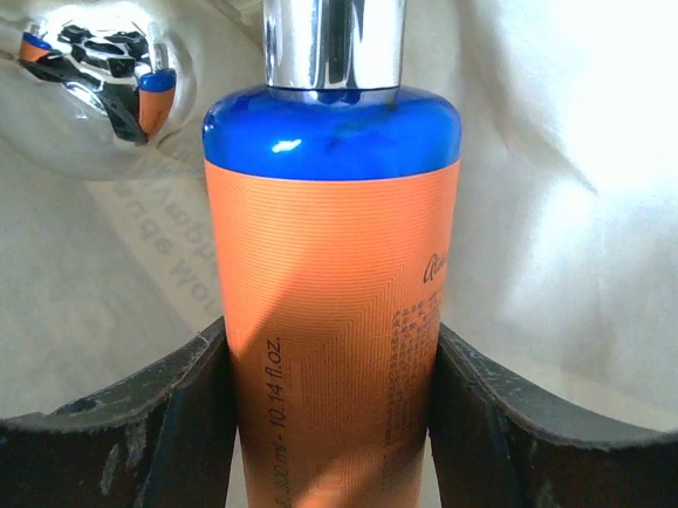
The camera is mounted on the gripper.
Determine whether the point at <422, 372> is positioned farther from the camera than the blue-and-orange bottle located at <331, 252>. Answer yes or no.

yes

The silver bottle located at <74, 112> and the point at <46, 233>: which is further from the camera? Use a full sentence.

Out of the silver bottle located at <74, 112> and the point at <46, 233>, the one further from the camera is the point at <46, 233>.

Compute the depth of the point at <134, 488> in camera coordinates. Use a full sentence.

The range from the camera to the point at <134, 488> is 2.5 inches.

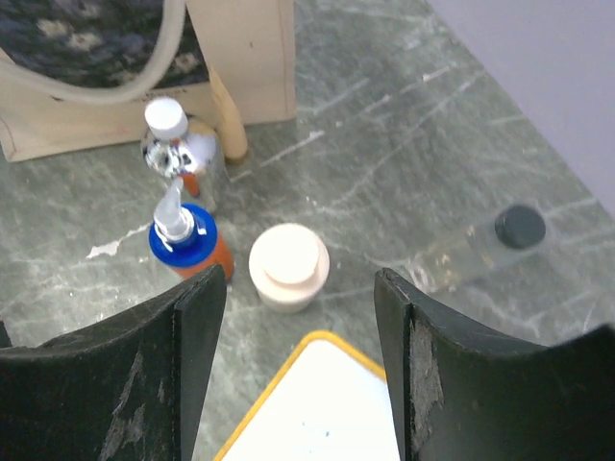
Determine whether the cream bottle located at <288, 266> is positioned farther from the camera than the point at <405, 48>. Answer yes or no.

no

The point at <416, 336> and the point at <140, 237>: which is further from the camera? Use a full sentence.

Out of the point at <416, 336> and the point at <140, 237>, the one further from the camera is the point at <140, 237>.

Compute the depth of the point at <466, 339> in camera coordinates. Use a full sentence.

The range from the camera to the point at <466, 339> is 3.0 inches.

